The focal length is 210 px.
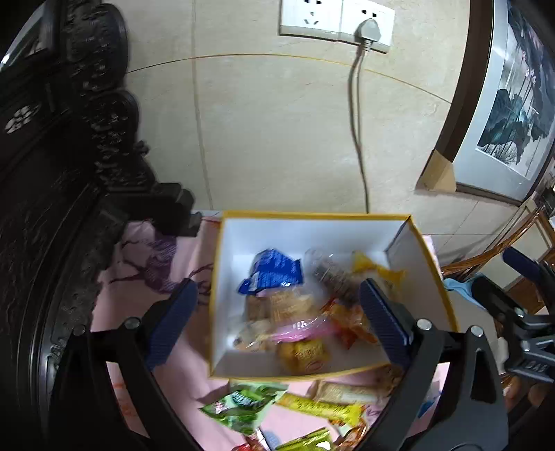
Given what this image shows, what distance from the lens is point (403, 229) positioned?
0.35 metres

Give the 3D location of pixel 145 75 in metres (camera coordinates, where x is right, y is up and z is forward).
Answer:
(-0.220, 0.242, 0.243)

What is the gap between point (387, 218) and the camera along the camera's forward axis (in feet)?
1.07

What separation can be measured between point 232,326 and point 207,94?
373mm

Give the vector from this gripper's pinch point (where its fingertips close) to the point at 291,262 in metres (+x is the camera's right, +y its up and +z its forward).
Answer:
(0.024, -0.035, 0.223)

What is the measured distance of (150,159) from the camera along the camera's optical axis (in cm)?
36.8

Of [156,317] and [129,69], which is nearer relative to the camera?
[156,317]

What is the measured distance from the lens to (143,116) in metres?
0.30

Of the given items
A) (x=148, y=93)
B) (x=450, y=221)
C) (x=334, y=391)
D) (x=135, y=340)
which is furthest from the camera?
(x=450, y=221)

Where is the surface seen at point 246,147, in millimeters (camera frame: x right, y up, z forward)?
(-55, 132, 366)

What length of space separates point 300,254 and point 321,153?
19.2 centimetres

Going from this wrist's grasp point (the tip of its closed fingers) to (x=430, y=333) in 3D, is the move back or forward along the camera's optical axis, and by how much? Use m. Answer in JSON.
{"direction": "back", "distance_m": 0.072}

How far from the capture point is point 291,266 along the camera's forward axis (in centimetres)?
34.8

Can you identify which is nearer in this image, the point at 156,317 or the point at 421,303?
the point at 156,317

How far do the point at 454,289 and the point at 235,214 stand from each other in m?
0.89

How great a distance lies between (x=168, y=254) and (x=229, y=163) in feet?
0.70

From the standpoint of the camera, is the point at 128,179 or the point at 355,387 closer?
the point at 355,387

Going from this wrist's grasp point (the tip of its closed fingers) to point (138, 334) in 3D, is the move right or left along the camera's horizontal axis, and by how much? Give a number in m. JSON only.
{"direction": "left", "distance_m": 0.054}

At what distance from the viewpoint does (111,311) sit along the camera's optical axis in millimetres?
278

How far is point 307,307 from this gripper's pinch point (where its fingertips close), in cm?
17.2

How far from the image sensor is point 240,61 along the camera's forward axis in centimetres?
25.0

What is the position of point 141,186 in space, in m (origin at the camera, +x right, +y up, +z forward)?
(-0.238, 0.060, 0.319)

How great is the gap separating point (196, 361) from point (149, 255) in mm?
228

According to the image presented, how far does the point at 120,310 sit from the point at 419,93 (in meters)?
0.67

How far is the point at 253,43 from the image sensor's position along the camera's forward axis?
22.9 cm

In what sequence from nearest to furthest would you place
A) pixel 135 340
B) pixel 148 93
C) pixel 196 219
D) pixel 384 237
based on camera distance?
1. pixel 135 340
2. pixel 148 93
3. pixel 384 237
4. pixel 196 219

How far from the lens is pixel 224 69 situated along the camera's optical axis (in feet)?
0.84
